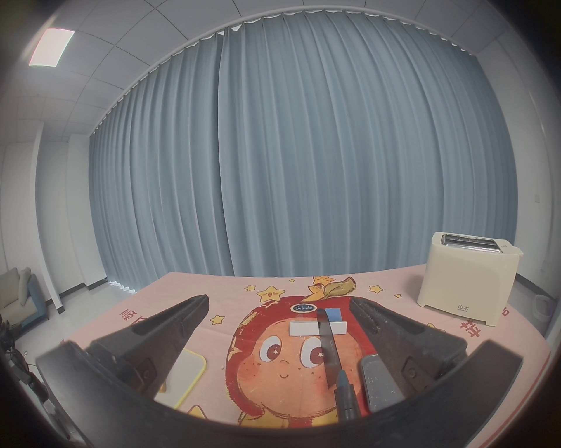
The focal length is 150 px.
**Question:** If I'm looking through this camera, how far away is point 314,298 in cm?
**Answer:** The distance from the camera to point 314,298 is 38.0 cm.

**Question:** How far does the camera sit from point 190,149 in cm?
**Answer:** The z-distance from the camera to point 190,149 is 97.3 cm.

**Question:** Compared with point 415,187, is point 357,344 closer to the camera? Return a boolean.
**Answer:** true

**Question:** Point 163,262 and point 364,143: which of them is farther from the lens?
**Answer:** Of point 163,262 and point 364,143, the one farther from the camera is point 163,262.

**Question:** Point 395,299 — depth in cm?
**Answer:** From where the picture was taken, point 395,299 is about 30.4 cm away.

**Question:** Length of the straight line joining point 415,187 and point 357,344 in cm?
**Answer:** distance from point 415,187 to point 357,344 is roughly 107.5 cm

